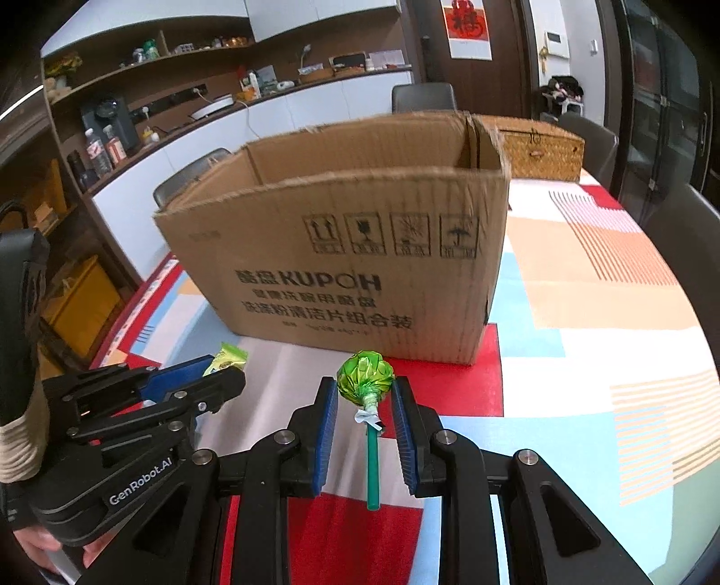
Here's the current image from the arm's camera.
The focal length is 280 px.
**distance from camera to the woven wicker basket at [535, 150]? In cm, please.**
35.8 cm

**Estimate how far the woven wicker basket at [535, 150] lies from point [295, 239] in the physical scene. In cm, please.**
46.7 cm

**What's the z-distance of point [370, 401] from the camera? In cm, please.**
10.1 cm

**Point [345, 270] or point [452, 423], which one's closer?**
Point [345, 270]

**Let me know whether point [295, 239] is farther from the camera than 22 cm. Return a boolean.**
False

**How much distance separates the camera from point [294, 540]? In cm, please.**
13.4 cm

